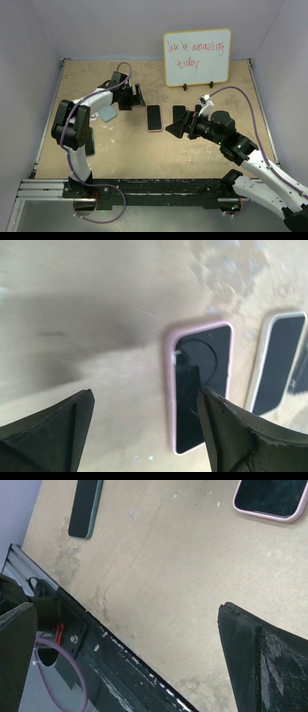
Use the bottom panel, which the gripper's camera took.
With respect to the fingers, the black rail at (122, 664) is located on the left.
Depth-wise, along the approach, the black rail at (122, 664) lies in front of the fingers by 0.10 m.
